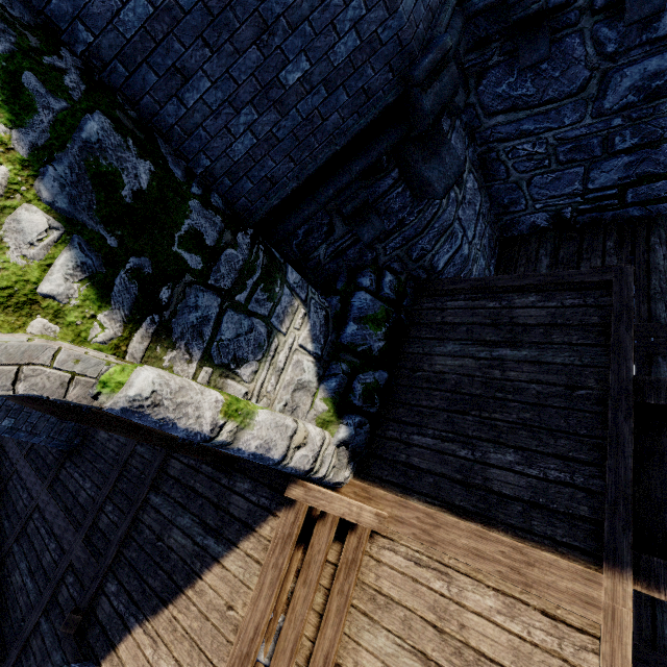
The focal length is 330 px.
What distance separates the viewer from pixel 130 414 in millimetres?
2221

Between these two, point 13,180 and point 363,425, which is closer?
point 13,180

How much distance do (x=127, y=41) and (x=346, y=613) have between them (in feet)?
16.3

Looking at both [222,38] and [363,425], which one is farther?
[363,425]

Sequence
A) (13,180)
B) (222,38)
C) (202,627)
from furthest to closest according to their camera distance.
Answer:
(202,627), (222,38), (13,180)

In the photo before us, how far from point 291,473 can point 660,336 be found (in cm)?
535

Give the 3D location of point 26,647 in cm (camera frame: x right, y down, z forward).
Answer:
(-518, 530, 562)

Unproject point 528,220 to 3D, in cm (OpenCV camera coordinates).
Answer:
(375, -217, 640)

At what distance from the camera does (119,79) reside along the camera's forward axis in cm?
233

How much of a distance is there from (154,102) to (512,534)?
4.51m

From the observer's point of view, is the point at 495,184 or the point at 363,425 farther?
the point at 495,184

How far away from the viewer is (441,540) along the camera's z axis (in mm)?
3119

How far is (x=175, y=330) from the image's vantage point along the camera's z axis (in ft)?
8.50

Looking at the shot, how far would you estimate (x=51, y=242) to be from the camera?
78.7 inches

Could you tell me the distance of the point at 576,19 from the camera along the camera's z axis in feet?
12.6

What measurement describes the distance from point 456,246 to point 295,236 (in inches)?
103

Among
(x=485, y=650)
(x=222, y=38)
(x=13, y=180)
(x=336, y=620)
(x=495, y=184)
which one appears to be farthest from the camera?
(x=495, y=184)

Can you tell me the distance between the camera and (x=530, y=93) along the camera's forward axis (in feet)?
15.1

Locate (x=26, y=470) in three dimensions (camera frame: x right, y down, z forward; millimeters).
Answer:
(-8642, 3859, 9391)

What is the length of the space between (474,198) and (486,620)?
5.58 metres

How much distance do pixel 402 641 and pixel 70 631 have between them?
14.5ft

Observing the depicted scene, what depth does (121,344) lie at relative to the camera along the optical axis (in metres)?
2.30

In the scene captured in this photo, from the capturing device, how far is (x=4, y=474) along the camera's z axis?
10250 millimetres
